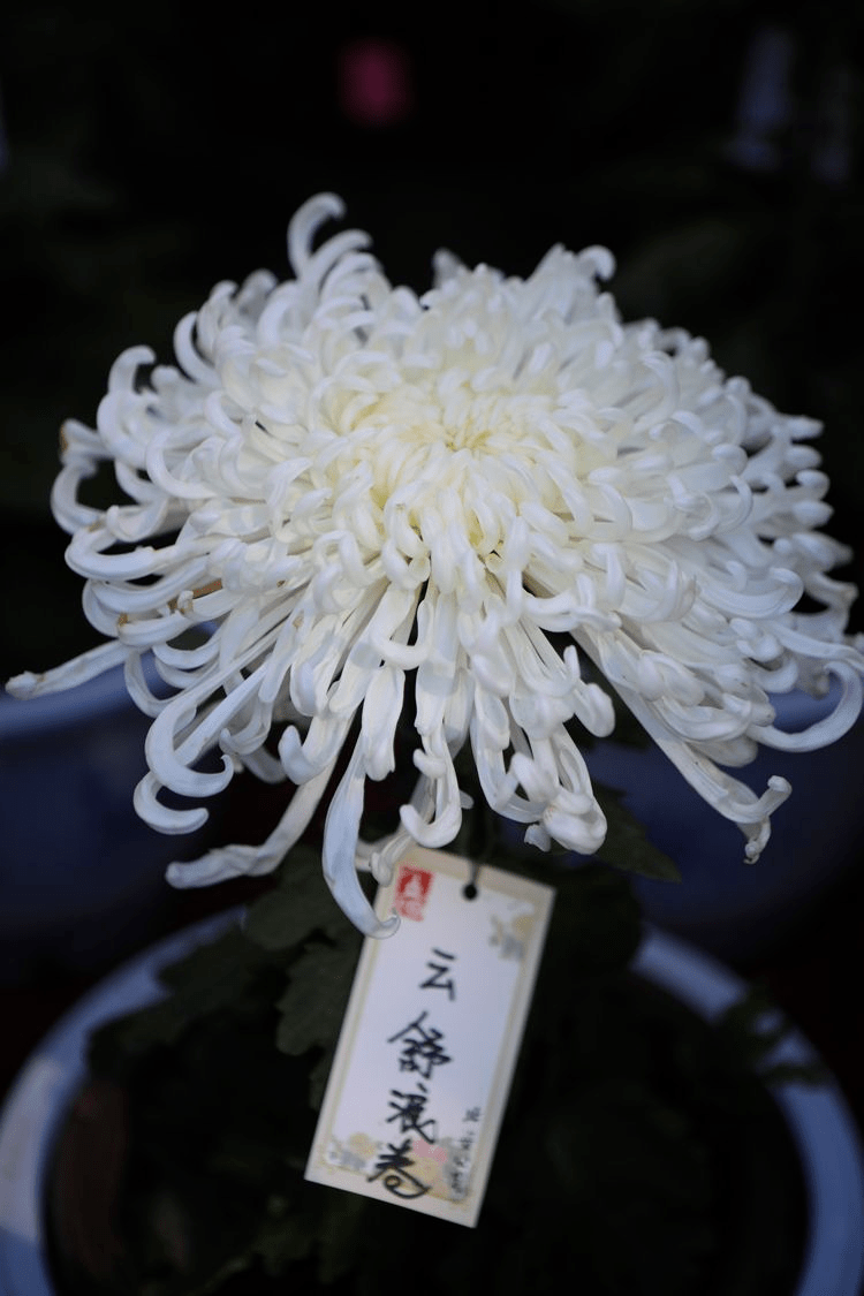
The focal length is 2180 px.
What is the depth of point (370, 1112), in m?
0.55
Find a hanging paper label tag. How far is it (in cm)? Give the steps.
Pixel: (433, 1037)
Opposite edges: (388, 1200), (482, 869)
Size in pixels = sqrt((482 - 388)**2 + (1200 - 869)**2) = 344 px
Physical size ~ 8.7 cm
Distance = focal length * physical size / size in pixels = 2180 * 8.7 / 344 = 55.1 cm
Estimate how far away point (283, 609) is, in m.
0.52
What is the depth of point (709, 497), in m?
0.53
